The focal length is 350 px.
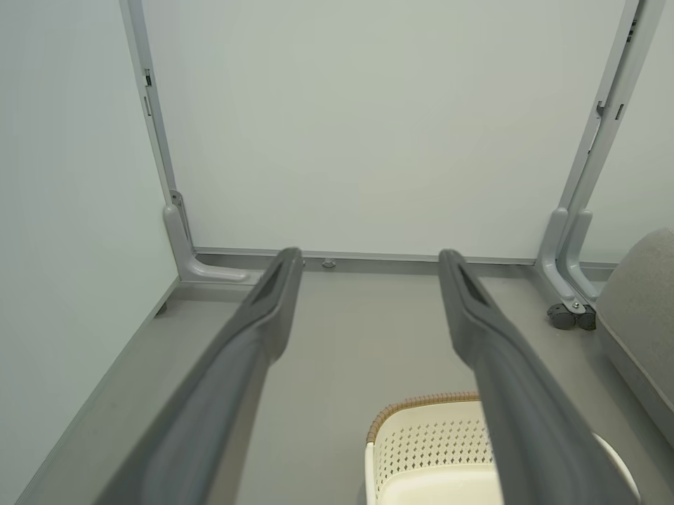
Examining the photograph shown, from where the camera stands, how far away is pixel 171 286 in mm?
774

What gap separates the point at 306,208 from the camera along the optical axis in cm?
85.1

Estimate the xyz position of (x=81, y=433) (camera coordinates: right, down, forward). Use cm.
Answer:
(-42.5, 30.3, 58.8)

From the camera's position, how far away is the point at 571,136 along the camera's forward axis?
0.737 meters

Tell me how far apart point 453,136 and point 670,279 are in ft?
1.569

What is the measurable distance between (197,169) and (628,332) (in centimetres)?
94.0

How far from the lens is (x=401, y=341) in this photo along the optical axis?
760 mm

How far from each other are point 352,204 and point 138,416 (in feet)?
1.970

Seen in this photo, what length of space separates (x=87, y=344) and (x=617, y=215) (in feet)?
3.812

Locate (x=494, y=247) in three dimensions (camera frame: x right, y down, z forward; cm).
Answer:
(42.2, -1.2, 89.5)

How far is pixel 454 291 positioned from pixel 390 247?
820 mm

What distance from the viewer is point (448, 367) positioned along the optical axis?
0.699 meters

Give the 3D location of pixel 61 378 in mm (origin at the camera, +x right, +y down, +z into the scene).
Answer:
(-375, 172, 482)

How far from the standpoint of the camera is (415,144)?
76.0 centimetres

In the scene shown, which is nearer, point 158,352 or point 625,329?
point 625,329

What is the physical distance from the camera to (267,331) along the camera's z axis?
0.277 ft

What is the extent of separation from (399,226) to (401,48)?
1.318ft

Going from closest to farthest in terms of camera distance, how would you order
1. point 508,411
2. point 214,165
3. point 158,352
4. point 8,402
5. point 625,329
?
point 508,411, point 8,402, point 625,329, point 158,352, point 214,165

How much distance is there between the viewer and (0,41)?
1.171 feet

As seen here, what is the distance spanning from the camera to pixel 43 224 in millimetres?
439

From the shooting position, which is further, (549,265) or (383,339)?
(549,265)

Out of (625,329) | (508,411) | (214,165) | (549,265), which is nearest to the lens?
(508,411)

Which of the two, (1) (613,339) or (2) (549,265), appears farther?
(2) (549,265)
